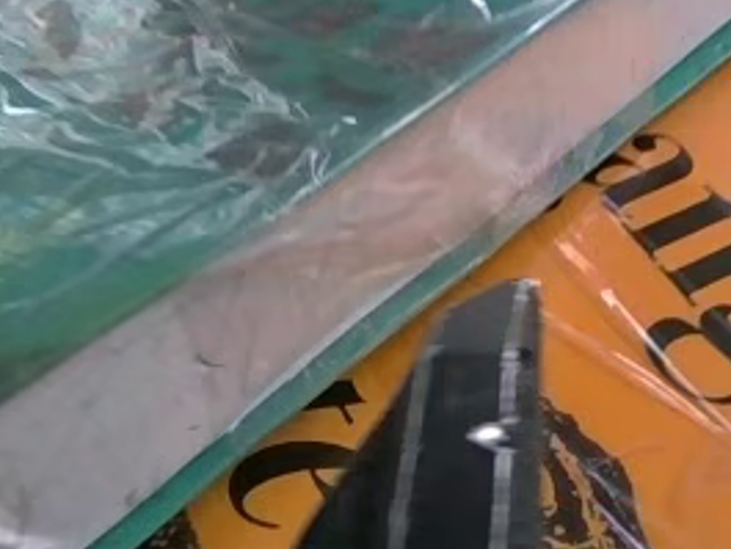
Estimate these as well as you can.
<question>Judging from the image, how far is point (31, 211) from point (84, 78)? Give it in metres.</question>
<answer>0.027 metres</answer>
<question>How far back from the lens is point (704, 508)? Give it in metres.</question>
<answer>0.131 metres</answer>
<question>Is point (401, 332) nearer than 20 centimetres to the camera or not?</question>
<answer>Yes</answer>
